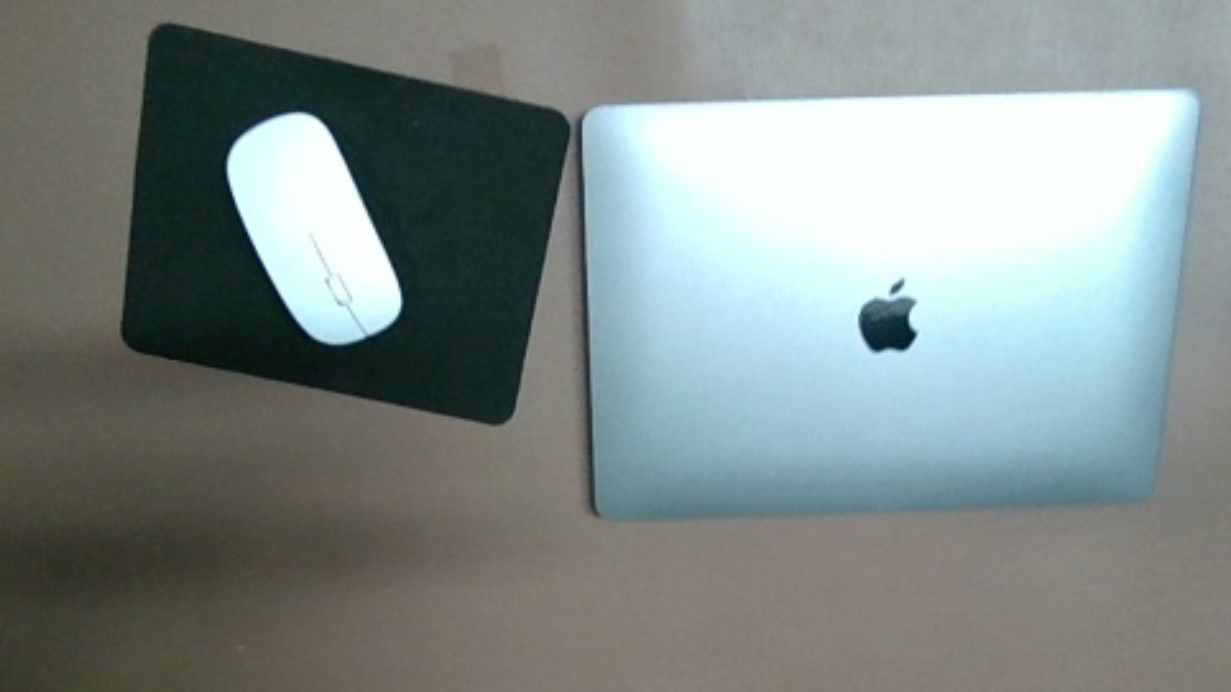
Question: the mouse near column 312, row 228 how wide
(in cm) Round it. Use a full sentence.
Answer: Edge to edge, the mouse near column 312, row 228 spans 6 cm.

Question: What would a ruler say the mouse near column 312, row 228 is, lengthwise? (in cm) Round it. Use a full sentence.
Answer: In the real world, the longest dimension of the mouse near column 312, row 228 is about 11 cm.

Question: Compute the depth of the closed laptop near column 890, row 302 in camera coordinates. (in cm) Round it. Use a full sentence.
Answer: In this image, the depth of the closed laptop near column 890, row 302 is roughly 50 cm.

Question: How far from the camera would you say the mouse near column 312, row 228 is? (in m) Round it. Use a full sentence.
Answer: Along the camera's viewing axis, the mouse near column 312, row 228 is 0.47 m out.

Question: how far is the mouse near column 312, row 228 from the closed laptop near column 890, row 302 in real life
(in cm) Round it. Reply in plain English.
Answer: Straight-line distance, the closed laptop near column 890, row 302 to the mouse near column 312, row 228: 29 cm.

